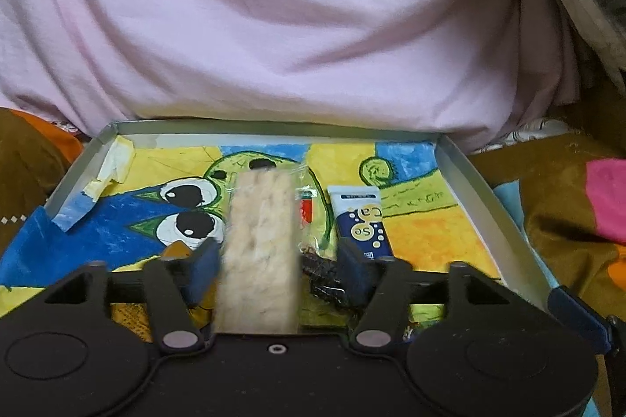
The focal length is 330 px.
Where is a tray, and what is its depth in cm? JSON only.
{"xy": [490, 201], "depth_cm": 22.9}
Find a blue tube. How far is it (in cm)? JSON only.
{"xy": [362, 219], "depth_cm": 23.2}
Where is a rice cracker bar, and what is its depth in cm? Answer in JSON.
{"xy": [259, 250], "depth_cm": 12.8}
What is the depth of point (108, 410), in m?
0.038
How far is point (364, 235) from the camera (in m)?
0.220
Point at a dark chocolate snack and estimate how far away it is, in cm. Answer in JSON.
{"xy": [320, 276], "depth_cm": 17.4}
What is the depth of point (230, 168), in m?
0.301
